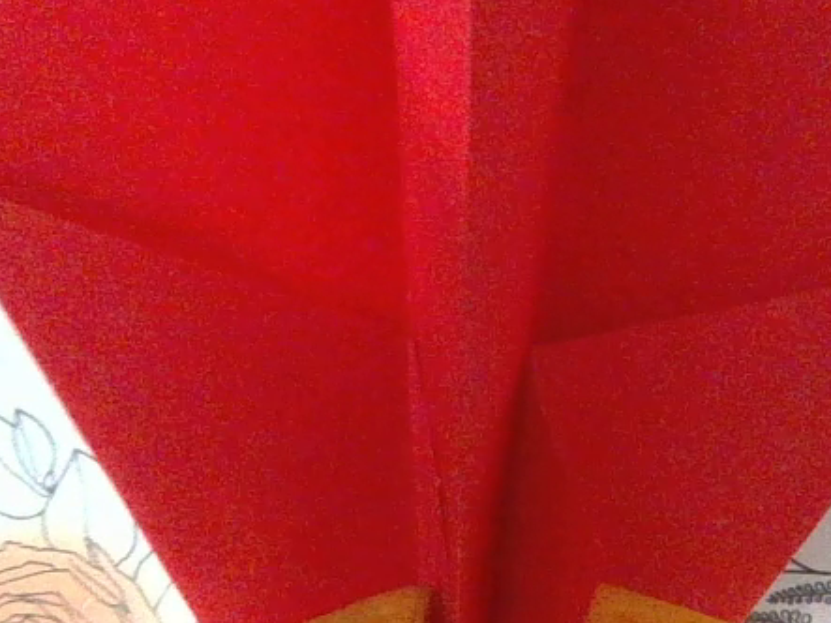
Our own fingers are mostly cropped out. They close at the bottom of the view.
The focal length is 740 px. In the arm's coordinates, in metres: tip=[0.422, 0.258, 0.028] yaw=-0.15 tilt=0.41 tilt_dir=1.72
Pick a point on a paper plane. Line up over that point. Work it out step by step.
Paper plane: pixel (471, 267)
Spot straight below the gripper: (509, 593)
Gap right in the picture ≈ -0.003 m
Gap up in the picture ≈ 0.045 m
Picture right, in the arm's axes = (cos(yaw), sin(yaw)) = (cos(-0.15), sin(-0.15)) = (0.989, -0.149)
Picture up, in the arm's axes = (-sin(yaw), cos(yaw)) = (0.149, 0.989)
Move = gap right × picture right + gap up × picture up = -0.003 × (0.989, -0.149) + 0.045 × (0.149, 0.989) = (0.004, 0.045) m
Target = tip + move = (0.422, 0.258) + (0.004, 0.045) = (0.426, 0.303) m
Distance to move = √(0.004² + 0.045²) = 0.045 m
Lined up before moving (within 0.02 m)? 0.045 ≥ 0.02, so no
